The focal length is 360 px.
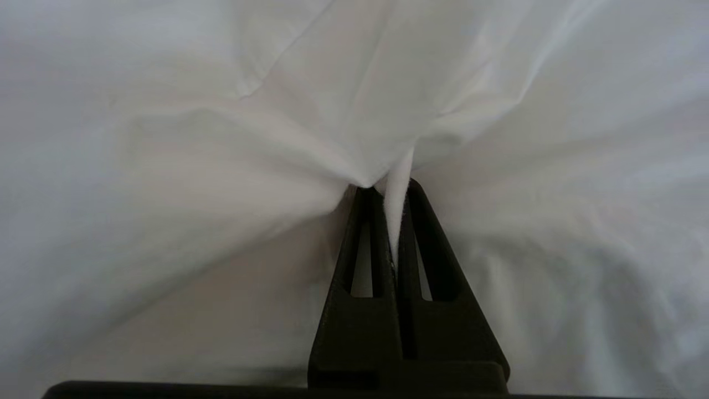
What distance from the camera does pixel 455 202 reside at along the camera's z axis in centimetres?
14.5

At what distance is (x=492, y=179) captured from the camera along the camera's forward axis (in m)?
0.142

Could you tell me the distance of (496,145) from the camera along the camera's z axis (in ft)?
0.462

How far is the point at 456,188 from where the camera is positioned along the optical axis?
144 millimetres

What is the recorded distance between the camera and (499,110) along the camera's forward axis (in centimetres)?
13.9
